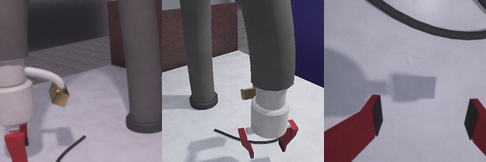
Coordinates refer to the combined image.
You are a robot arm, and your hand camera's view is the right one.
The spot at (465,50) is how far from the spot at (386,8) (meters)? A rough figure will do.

about 0.07 m

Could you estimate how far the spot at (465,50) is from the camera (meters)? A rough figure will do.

about 0.12 m

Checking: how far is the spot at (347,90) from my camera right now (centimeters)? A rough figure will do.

about 15 cm

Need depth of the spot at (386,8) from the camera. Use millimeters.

about 106 mm

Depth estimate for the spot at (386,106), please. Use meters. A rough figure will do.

about 0.15 m

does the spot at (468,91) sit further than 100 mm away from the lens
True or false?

true

